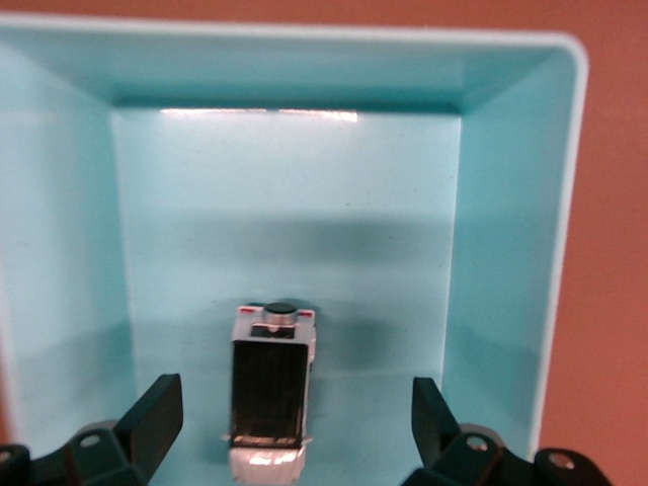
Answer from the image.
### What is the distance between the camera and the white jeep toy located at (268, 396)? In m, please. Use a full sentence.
The depth of the white jeep toy located at (268, 396) is 0.222 m.

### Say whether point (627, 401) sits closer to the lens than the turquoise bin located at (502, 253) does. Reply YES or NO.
NO

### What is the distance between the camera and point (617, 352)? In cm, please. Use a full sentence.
The camera sees point (617, 352) at a depth of 29.0 cm.

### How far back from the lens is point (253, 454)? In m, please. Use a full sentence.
The z-distance from the camera to point (253, 454) is 0.227 m.

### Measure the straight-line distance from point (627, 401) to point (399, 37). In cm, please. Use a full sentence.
The 3D distance between point (627, 401) and point (399, 37) comes to 32.2 cm.

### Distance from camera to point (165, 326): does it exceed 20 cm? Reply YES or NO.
YES

